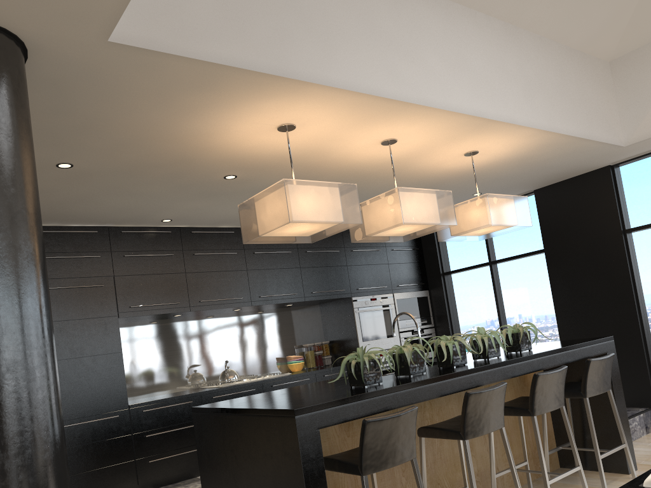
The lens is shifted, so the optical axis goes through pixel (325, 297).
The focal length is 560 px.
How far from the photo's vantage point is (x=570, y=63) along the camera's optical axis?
4.79 meters

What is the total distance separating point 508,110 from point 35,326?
3.47 metres

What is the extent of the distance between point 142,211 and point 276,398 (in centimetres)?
259

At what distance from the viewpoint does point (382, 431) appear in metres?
2.79

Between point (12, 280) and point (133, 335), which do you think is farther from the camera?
point (133, 335)

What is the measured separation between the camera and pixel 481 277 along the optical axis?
23.9 ft

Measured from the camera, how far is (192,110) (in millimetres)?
3123

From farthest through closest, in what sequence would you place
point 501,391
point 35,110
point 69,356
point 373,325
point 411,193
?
point 373,325 → point 69,356 → point 411,193 → point 501,391 → point 35,110

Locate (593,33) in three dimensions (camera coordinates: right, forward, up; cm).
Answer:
(227, 475, 224)

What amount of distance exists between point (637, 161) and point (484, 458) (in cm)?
356

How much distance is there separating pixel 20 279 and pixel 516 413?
3.06m

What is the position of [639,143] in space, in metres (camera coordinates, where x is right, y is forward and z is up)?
(2.89, 5.17, 1.42)

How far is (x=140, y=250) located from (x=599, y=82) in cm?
455

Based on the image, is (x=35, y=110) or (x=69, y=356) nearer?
(x=35, y=110)

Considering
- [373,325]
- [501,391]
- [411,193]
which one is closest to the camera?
[501,391]

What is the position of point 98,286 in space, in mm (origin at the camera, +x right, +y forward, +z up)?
(-2093, 5169, 106)

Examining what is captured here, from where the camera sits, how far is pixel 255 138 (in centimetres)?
367

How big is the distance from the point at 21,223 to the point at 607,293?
5.61m

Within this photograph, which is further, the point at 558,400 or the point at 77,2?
the point at 558,400

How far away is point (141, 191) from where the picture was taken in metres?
4.44

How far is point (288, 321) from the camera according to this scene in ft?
23.7

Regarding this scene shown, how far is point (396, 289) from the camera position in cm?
750

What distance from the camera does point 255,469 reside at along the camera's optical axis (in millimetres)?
2946
